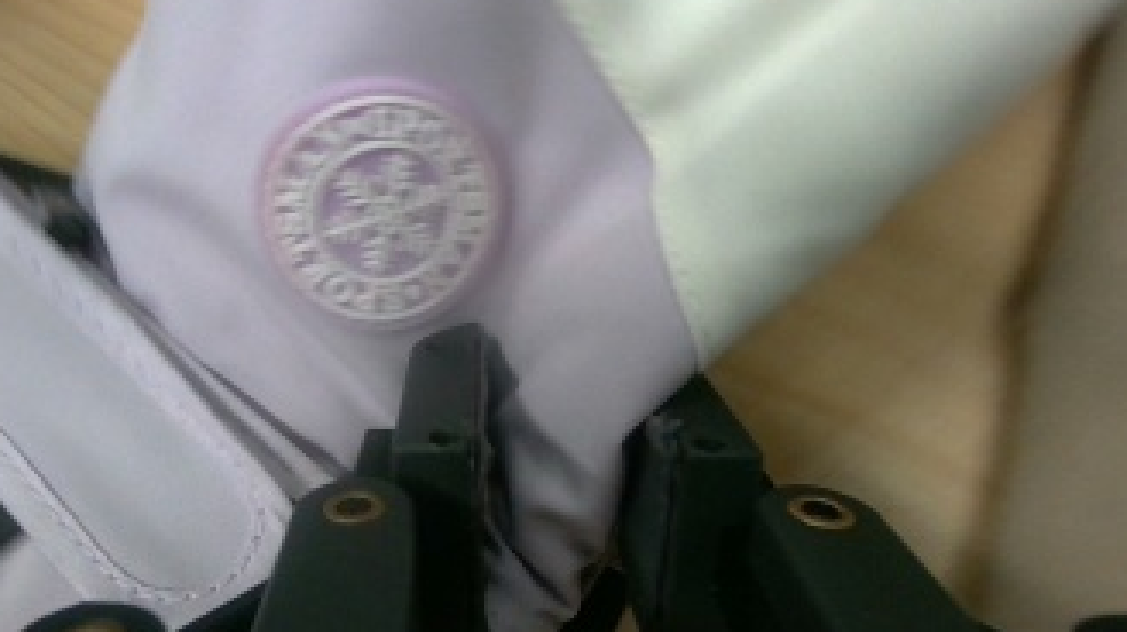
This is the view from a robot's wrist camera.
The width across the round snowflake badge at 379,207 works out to 27 millimeters.
